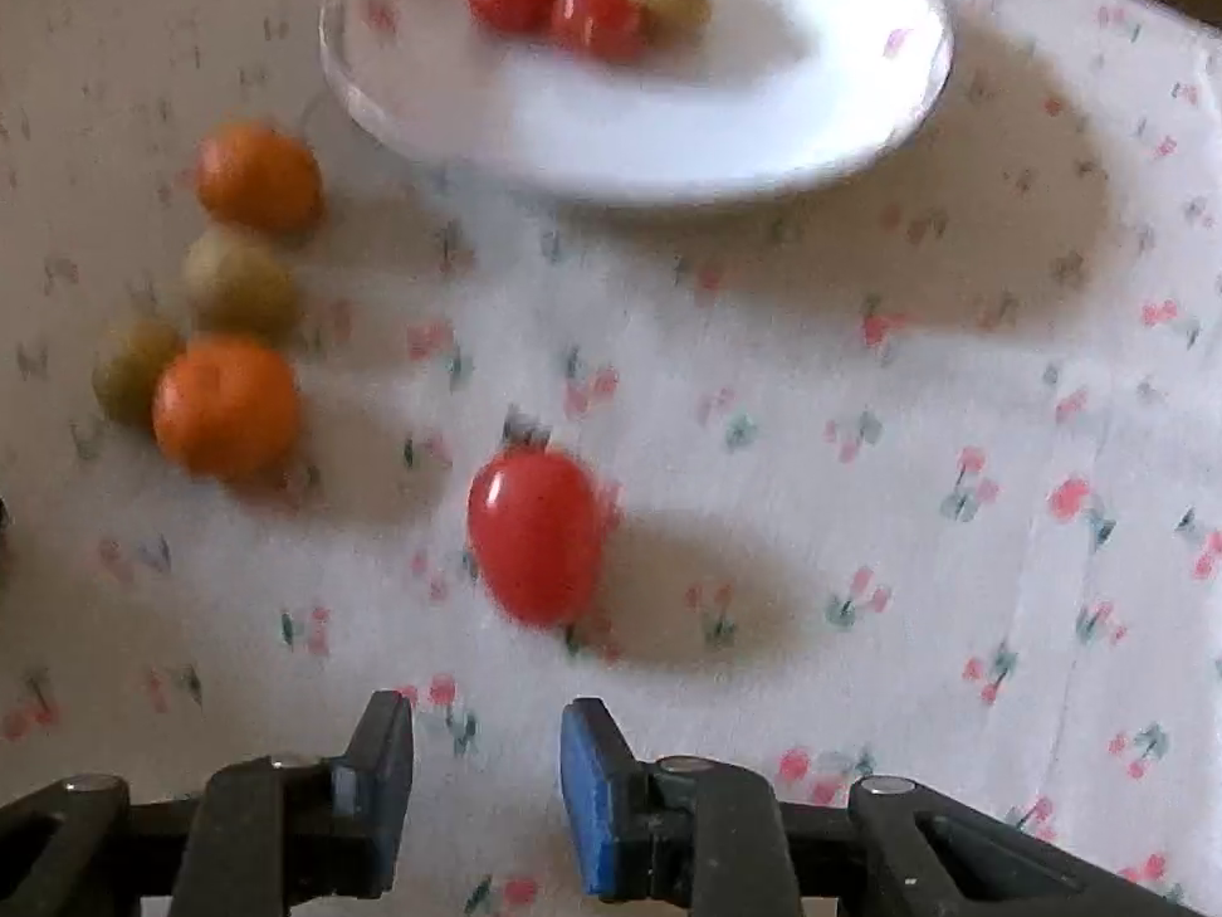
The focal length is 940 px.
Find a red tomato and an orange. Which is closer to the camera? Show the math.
Red tomato: pixel (532, 508), depth ≈ 17.7 cm
Orange: pixel (224, 406), depth ≈ 20.2 cm
Comparison: 17.7 < 20.2
Closer: red tomato
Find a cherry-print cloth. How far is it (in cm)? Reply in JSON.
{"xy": [986, 458], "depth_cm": 20.1}
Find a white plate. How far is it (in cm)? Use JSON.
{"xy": [825, 54], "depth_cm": 25.8}
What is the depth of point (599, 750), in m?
0.118
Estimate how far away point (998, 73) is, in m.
0.261
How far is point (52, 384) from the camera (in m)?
0.239
